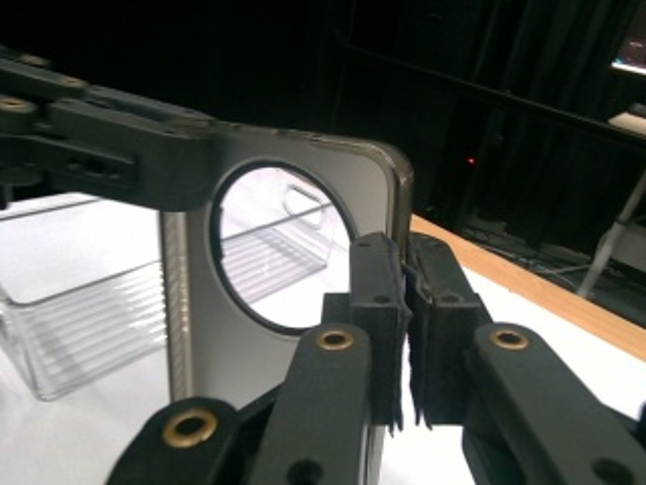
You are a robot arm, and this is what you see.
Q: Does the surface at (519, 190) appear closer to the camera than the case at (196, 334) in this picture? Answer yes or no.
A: no
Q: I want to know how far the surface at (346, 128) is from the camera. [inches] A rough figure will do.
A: Estimated at 61 in.
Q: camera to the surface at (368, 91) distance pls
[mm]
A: Depth: 1506 mm.
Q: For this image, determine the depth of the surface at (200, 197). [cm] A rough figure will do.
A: The camera is 13 cm from the surface at (200, 197).
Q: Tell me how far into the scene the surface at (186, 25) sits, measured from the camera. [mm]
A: It's 1042 mm away.
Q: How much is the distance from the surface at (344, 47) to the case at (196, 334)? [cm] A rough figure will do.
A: My estimate is 135 cm.
